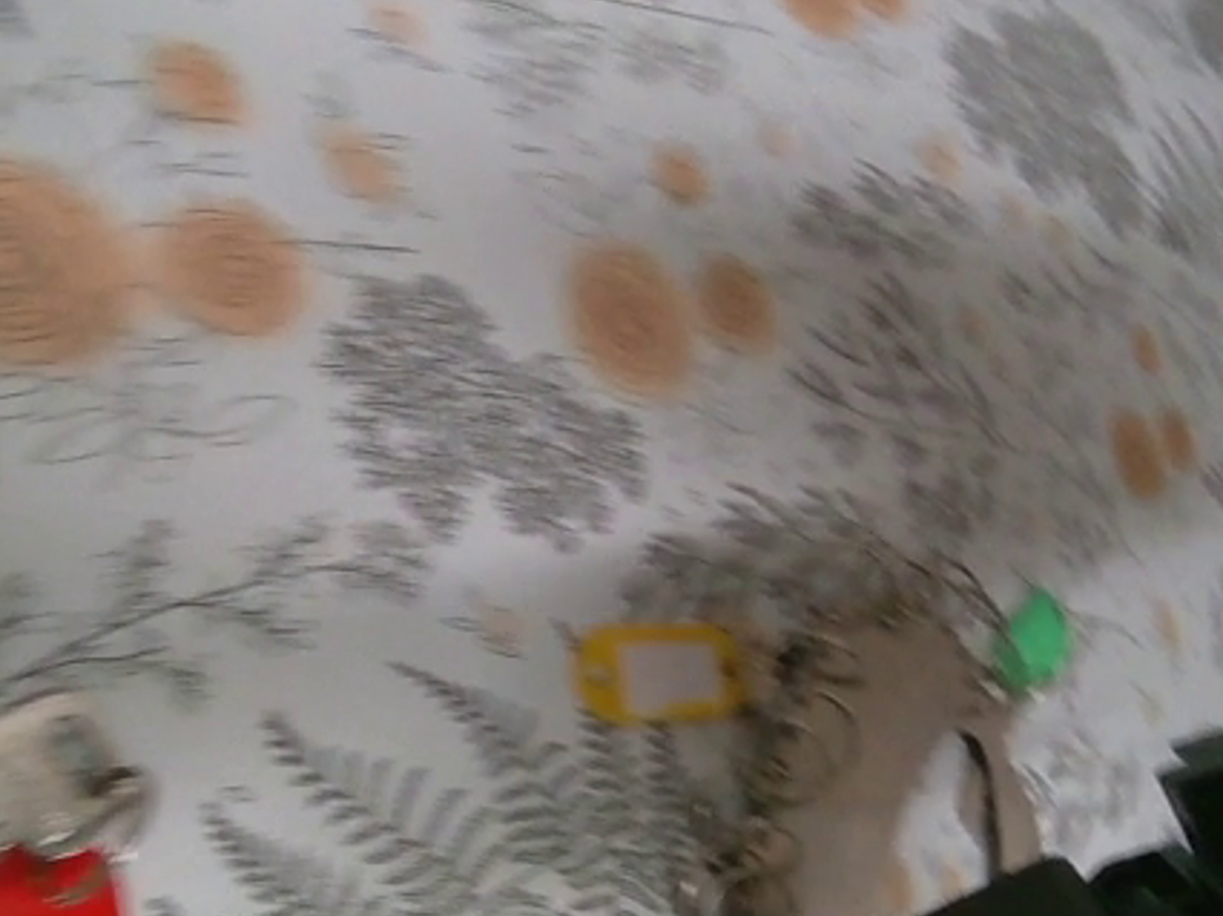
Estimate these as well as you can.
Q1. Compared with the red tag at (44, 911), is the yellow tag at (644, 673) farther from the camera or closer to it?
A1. farther

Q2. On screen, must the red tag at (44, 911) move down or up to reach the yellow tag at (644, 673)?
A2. up

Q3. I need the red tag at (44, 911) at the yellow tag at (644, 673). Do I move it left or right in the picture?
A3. right

